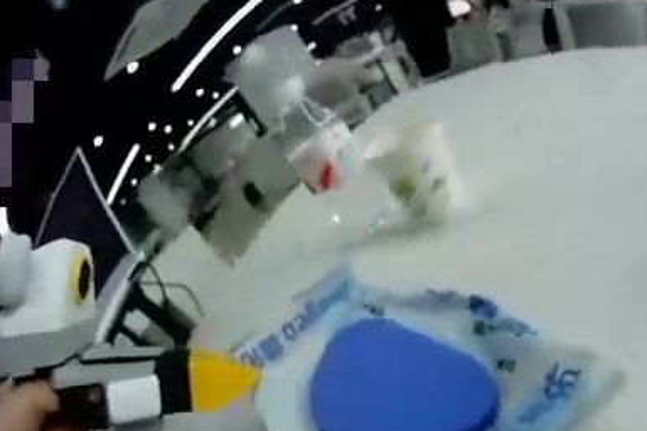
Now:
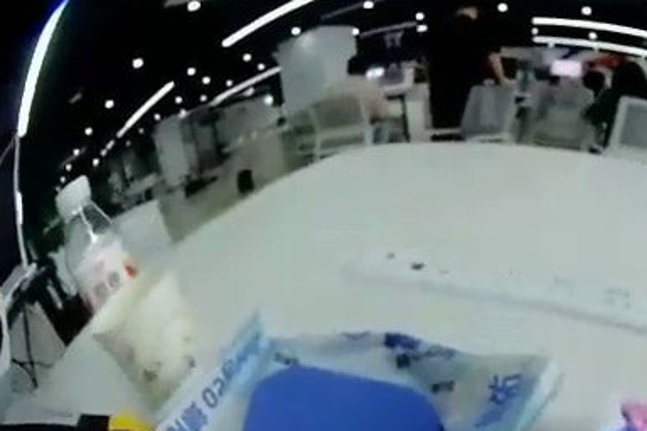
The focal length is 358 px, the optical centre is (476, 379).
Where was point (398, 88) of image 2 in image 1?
[372, 55]
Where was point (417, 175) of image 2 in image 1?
[492, 89]
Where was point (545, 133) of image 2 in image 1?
[528, 50]
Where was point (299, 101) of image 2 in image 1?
[272, 106]
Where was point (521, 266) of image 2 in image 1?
[631, 109]
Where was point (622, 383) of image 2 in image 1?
out of view
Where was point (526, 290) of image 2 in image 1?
[644, 117]
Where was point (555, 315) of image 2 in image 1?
out of view
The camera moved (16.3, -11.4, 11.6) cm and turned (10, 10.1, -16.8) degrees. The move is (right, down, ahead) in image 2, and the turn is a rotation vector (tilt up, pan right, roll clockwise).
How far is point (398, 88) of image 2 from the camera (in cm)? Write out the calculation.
Same point in image 1: (372, 55)
Lens distortion: too large to triangulate
Estimated depth ~ 221.6 cm
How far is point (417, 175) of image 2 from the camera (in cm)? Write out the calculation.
Same point in image 1: (492, 89)
Lens distortion: too large to triangulate
Estimated depth ~ 47.6 cm
